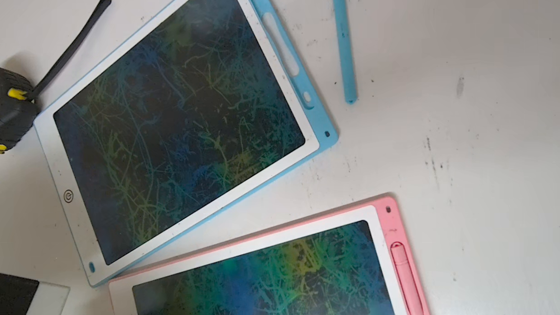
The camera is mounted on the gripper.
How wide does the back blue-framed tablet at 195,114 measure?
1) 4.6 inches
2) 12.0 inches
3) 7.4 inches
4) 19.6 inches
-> 3
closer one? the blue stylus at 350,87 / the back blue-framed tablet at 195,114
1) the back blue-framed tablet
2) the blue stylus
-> 2
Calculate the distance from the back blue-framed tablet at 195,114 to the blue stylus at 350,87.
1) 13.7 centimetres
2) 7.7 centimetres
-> 1
